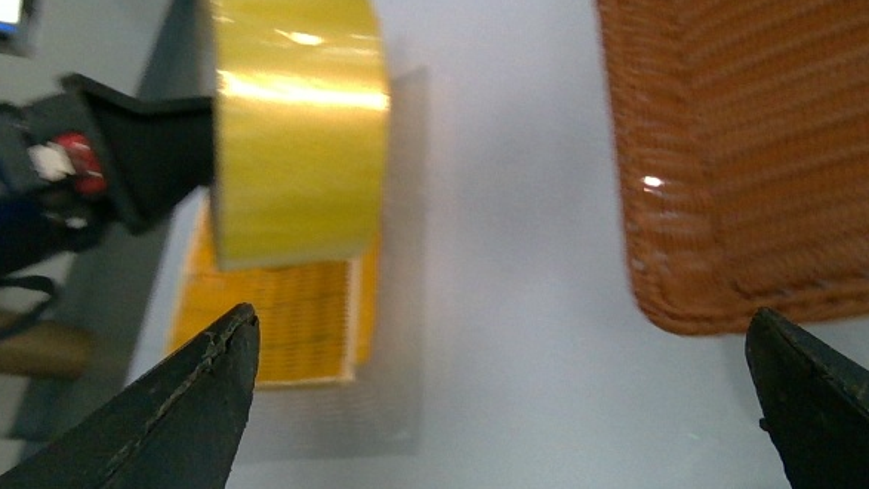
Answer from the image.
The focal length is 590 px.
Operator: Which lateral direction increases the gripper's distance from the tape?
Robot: right
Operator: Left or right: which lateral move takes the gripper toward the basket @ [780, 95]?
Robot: right
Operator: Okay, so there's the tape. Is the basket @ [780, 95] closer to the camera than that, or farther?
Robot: farther
